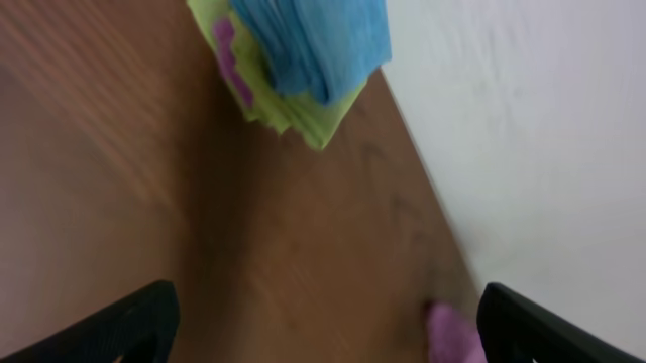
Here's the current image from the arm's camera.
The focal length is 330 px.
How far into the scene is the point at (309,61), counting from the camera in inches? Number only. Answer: 10.4
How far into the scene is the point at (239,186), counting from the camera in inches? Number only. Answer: 13.8
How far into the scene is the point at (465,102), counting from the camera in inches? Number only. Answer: 18.5
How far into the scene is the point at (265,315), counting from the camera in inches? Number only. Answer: 15.2
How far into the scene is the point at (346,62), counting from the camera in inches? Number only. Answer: 11.2
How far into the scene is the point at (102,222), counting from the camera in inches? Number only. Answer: 10.5
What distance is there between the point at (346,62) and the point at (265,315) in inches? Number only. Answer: 11.6
